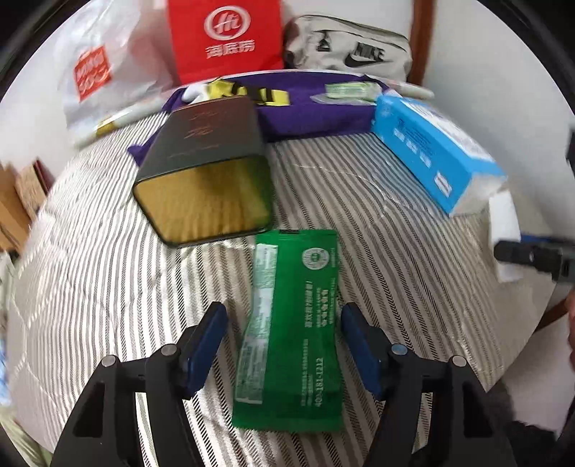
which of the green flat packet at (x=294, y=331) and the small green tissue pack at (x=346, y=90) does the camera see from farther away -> the small green tissue pack
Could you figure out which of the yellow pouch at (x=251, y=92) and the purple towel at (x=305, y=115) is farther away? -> the yellow pouch
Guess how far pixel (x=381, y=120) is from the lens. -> 21.0 centimeters
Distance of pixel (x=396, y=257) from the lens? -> 14.2 centimeters
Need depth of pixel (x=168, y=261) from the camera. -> 13.9 centimeters
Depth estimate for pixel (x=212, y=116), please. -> 13.0 centimeters
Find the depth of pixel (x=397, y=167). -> 20.4 centimeters
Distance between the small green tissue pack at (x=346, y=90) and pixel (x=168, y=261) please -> 31.5 centimeters
